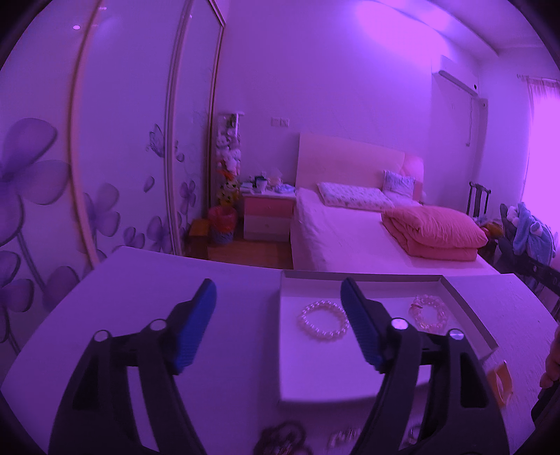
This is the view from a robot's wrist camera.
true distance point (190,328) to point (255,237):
193cm
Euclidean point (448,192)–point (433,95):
129cm
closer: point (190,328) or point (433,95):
point (190,328)
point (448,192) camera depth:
219cm
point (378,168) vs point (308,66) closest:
point (308,66)
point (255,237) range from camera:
200cm
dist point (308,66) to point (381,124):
98cm
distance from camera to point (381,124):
191cm
